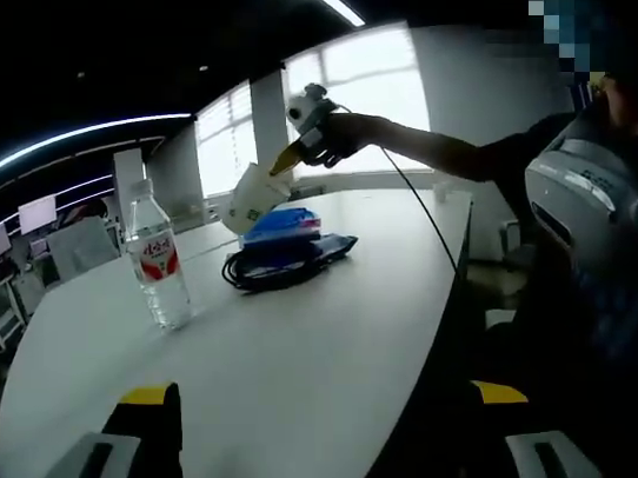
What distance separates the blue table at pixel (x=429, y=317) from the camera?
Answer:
Not found.
What's the camera's distance to the spot at (x=195, y=206)?
Answer:
285.4 cm.
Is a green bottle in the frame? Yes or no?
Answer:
No.
